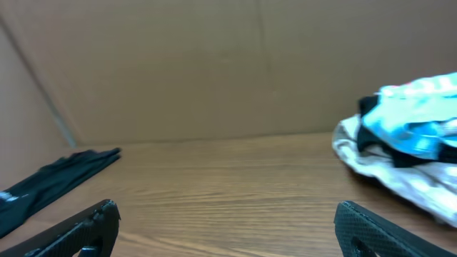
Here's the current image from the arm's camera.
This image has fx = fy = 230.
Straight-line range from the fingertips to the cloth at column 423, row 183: 317 mm.
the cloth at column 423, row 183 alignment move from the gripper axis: Right 247 mm / down 112 mm.
